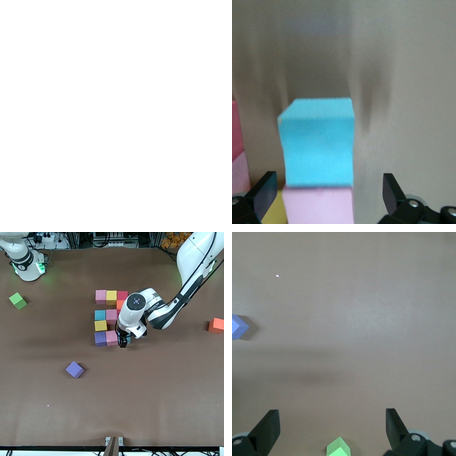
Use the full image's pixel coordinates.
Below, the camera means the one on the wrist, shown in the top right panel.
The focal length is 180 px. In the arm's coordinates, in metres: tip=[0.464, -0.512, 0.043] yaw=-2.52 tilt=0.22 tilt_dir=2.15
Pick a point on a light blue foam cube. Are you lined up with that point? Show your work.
Light blue foam cube: at (318, 142)
Going straight down, the gripper lands at: (330, 182)
Gap right in the image ≈ -0.007 m
Gap up in the image ≈ 0.045 m
Image right, in the arm's axes = (cos(yaw), sin(yaw)) = (cos(-2.52), sin(-2.52)) = (-0.813, -0.582)
Image up, in the arm's axes = (-sin(yaw), cos(yaw)) = (0.582, -0.813)
Move = gap right · image right + gap up · image up = -0.007 · (-0.813, -0.582) + 0.045 · (0.582, -0.813) = (0.032, -0.033) m
New position = tip + move = (0.464, -0.512) + (0.032, -0.033) = (0.496, -0.545) m
Distance to move = √(0.032² + (-0.033)²) = 0.046 m
Lined up (within 0.02 m)? 0.046 ≥ 0.02, so no
